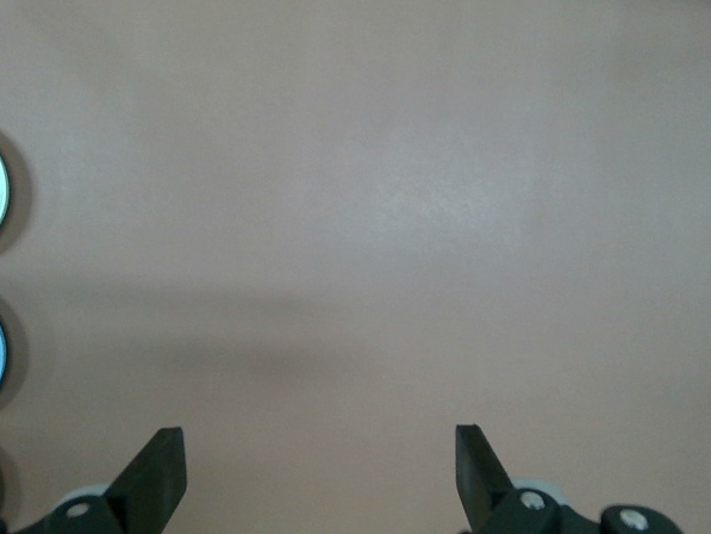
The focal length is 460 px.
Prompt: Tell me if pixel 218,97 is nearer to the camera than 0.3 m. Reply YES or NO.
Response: NO

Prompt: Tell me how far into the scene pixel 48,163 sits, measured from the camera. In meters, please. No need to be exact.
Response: approximately 0.61 m

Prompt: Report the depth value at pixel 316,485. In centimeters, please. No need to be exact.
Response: approximately 64 cm

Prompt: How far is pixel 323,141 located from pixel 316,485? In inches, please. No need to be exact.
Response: approximately 19 in

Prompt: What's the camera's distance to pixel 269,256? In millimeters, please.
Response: approximately 619 mm

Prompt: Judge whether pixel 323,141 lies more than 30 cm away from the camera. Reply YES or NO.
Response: YES

